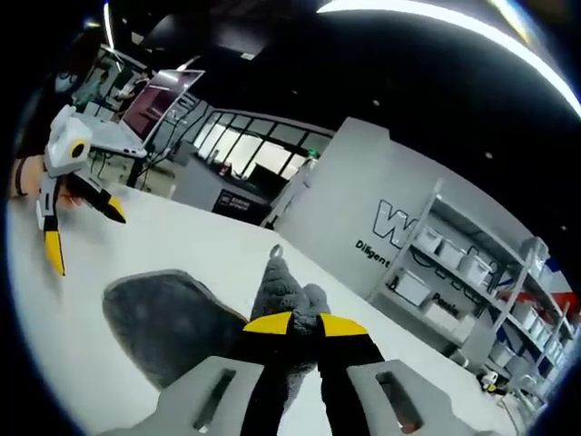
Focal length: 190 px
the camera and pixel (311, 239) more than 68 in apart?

yes

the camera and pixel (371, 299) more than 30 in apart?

yes

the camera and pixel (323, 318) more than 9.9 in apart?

no

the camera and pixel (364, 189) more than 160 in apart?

no

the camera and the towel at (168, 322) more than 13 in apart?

no

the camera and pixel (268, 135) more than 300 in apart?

no

